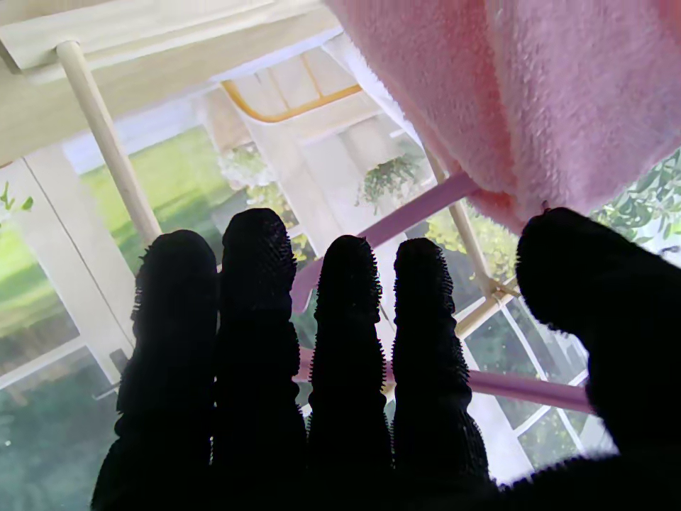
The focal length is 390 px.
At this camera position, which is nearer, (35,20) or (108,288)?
(35,20)

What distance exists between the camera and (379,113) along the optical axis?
0.56m

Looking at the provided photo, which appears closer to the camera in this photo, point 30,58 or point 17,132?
point 30,58

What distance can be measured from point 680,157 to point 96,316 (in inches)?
36.84

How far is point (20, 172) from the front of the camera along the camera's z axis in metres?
0.47

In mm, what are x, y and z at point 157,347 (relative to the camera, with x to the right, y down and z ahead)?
(-41, 21, 89)

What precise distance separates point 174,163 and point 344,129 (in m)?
0.23

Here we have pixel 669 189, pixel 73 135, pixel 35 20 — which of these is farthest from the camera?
pixel 669 189

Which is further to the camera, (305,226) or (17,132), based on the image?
(305,226)

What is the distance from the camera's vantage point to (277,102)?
53.1 centimetres

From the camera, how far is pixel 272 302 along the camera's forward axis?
0.10 meters

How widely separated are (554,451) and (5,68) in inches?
32.18

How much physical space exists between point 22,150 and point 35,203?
0.06 metres

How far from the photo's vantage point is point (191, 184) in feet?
1.65

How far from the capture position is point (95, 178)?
1.602 feet

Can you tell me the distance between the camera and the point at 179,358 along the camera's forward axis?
89 millimetres

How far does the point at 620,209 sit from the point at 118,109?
2.536 ft

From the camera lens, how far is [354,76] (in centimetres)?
55.7

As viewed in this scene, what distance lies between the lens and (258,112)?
1.722 feet

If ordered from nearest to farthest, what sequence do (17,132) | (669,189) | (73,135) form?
(17,132) → (73,135) → (669,189)

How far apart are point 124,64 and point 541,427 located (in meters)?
0.73

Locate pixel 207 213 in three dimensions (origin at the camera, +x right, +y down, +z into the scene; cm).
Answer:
(-17.0, -5.4, 50.4)

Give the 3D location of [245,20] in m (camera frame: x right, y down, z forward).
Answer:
(-0.086, -0.214, 0.356)
